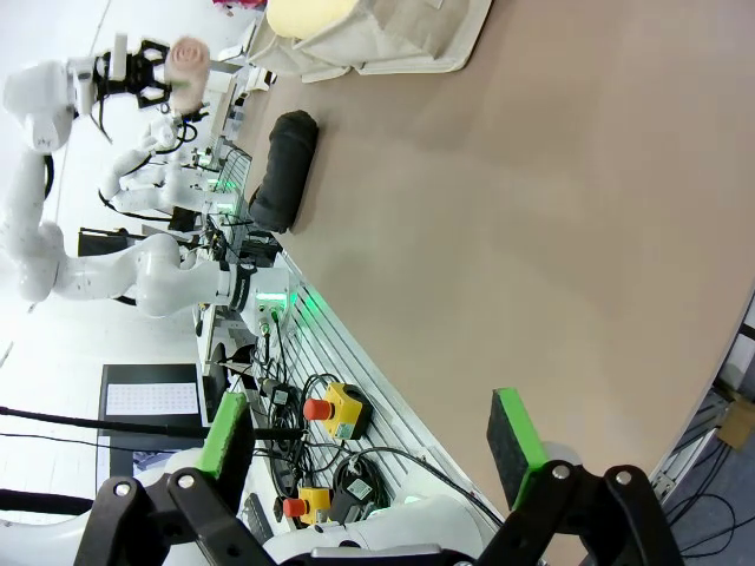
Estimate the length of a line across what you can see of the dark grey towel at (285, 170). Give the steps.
Real size ≈ 7.3 cm
Edge pixels: (266, 165), (307, 177)
Apparent size = √((307 - 266)² + (177 - 165)²) = 43 px
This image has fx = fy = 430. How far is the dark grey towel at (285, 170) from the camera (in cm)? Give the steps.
Distance from the camera = focal length × real size / apparent size = 430 × 7.3 / 43 = 73.0 cm
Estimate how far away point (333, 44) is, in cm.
44.3
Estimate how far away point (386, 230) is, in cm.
46.6
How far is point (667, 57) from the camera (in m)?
0.198
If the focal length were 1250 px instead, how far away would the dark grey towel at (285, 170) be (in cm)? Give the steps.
Distance from the camera = focal length × real size / apparent size = 1250 × 7.3 / 43 = 212.2 cm
